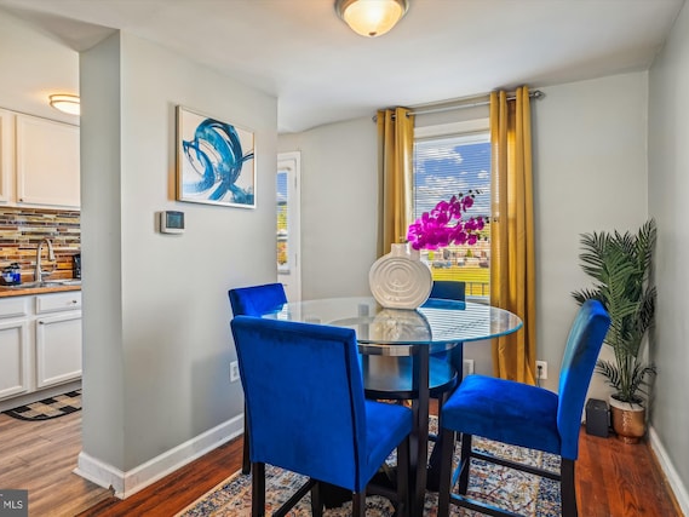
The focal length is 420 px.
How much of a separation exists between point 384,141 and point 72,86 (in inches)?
87.9

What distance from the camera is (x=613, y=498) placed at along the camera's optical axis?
2.04 meters

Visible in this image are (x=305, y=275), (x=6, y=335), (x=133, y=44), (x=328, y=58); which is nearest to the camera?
(x=133, y=44)

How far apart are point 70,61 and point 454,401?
2683 mm

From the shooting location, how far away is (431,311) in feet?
7.52

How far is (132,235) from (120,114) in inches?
23.0

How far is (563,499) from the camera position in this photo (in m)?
1.50

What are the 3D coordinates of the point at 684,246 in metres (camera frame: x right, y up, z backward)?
(1.55, 0.05, -1.98)

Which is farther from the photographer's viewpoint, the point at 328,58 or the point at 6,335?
the point at 6,335

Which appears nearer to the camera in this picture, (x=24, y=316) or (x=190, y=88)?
(x=190, y=88)

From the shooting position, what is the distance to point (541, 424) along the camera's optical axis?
1.56m

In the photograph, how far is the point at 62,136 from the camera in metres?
3.50

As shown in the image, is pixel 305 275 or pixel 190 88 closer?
pixel 190 88

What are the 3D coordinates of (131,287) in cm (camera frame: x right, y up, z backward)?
(-106, -14, -207)

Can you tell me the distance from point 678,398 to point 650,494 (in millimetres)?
475

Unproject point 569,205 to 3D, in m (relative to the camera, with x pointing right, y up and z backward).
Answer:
(1.52, 0.36, -2.92)

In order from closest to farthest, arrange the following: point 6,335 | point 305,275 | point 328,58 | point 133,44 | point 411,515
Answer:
1. point 411,515
2. point 133,44
3. point 328,58
4. point 6,335
5. point 305,275

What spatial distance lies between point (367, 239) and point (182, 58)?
6.46ft

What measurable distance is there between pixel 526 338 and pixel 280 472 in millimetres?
1839

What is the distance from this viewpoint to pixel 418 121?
342 cm

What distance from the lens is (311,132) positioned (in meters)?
3.91

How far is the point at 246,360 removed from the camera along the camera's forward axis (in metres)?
1.47

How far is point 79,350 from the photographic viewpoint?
337 centimetres
